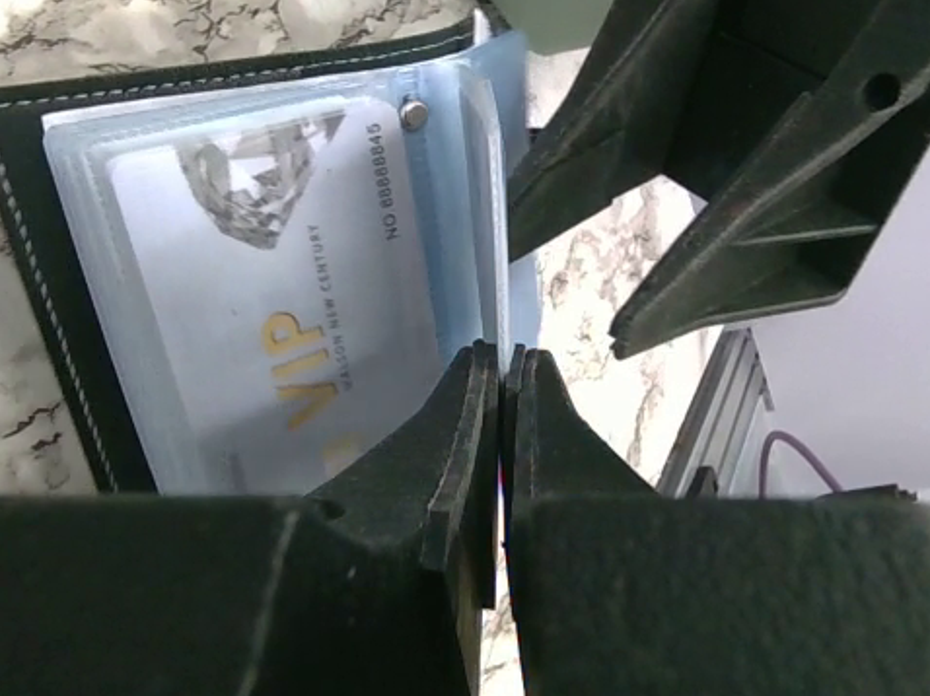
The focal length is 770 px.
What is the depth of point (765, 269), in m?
0.20
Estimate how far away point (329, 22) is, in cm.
29.4
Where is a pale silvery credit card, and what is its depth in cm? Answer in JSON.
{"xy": [271, 232], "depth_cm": 14.0}
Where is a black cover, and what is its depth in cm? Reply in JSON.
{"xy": [6, 115], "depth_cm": 12.6}
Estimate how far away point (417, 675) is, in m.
0.06
